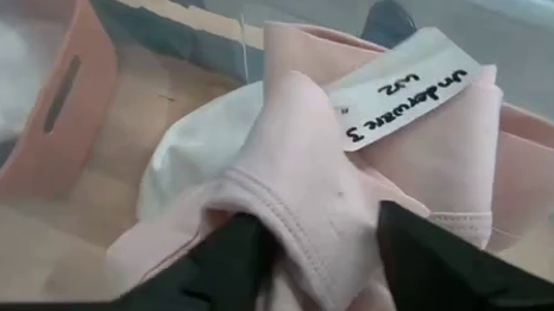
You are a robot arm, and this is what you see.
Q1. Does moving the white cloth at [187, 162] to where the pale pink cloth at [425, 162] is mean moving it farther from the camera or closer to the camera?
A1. Closer

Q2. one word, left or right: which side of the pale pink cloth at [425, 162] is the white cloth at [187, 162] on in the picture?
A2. Left

